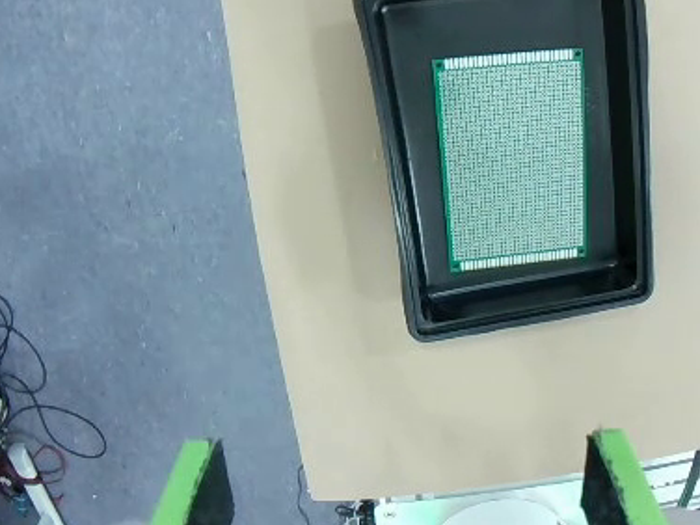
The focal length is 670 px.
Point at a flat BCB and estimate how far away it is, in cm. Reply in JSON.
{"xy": [511, 159], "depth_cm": 35.5}
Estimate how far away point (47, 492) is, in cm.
151.7
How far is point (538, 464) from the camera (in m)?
0.44
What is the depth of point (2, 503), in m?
1.52
